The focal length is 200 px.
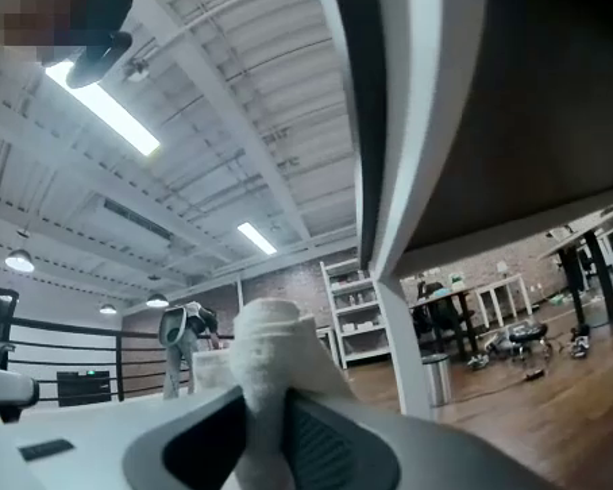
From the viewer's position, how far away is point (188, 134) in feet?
7.056

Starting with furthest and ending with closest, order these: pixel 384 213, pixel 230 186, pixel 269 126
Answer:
pixel 230 186
pixel 269 126
pixel 384 213

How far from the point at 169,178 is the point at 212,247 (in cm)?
185.7

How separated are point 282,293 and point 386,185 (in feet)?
15.650

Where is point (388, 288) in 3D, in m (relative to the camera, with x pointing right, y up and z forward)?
(0.171, -0.085, 0.412)

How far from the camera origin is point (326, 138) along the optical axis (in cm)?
284.5

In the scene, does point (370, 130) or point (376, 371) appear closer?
point (370, 130)

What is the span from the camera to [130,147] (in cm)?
193.0

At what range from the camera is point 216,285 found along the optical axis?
16.787ft

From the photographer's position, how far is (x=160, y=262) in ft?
14.567

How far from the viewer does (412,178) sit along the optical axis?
0.151 metres

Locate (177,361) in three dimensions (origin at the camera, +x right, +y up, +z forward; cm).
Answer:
(-142.0, -127.7, 173.6)

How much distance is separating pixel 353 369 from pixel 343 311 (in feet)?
3.538

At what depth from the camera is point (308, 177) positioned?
346.4cm

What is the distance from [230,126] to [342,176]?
2187mm

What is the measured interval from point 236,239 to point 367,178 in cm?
463.4

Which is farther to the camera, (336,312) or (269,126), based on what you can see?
(336,312)

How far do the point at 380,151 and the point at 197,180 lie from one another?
3.247m

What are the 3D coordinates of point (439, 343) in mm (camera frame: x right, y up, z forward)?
(1762, -1173, 2268)

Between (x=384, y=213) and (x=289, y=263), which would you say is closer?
(x=384, y=213)

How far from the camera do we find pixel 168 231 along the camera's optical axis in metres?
3.394

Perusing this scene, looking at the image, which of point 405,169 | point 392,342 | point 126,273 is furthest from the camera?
point 126,273

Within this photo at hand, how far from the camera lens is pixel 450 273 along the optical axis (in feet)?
13.549
